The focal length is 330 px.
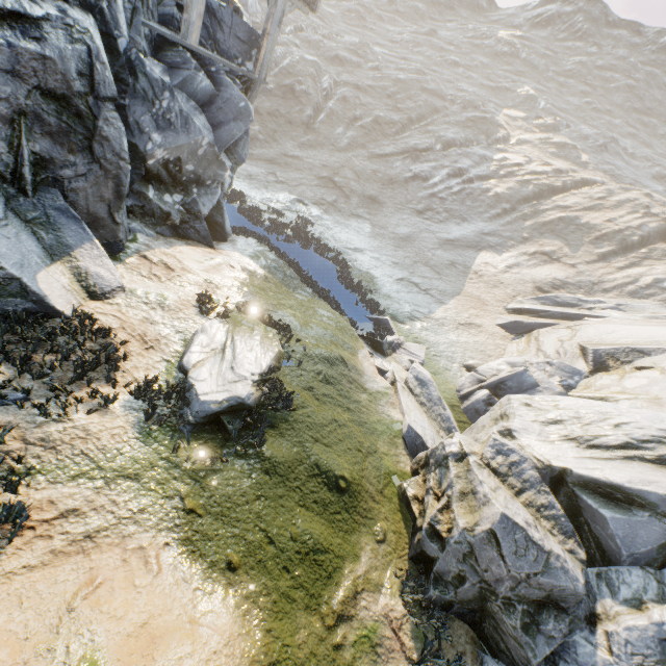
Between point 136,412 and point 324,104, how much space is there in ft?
128

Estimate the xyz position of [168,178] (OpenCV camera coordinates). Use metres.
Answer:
(-5.39, -5.05, 10.88)

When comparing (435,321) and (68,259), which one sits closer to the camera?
(68,259)

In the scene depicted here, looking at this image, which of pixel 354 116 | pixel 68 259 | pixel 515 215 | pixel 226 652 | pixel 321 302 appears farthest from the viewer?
pixel 354 116

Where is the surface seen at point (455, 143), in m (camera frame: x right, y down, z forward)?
(13.75, -21.35, 37.44)

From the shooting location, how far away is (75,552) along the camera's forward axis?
413 centimetres

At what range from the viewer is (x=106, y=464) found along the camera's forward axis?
5094 mm

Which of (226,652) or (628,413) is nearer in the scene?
(226,652)

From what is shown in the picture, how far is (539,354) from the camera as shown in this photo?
54.0 ft

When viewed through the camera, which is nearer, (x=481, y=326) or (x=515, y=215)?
(x=481, y=326)

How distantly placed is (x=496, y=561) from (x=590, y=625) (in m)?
2.39

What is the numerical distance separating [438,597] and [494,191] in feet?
110

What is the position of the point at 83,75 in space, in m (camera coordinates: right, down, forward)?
(-4.79, -4.95, 6.39)

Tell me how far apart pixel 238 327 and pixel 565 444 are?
9248mm

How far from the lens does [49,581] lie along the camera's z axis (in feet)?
12.5

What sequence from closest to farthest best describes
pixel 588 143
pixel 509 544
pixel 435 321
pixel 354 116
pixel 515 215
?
pixel 509 544, pixel 435 321, pixel 515 215, pixel 354 116, pixel 588 143

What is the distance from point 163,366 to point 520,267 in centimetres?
2648

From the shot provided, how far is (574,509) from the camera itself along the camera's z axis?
771cm

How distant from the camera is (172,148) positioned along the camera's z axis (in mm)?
9852

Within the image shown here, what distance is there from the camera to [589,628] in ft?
19.9

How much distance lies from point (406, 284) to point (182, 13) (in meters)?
16.1

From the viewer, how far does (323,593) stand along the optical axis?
552cm

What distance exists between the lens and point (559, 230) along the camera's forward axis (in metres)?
29.1
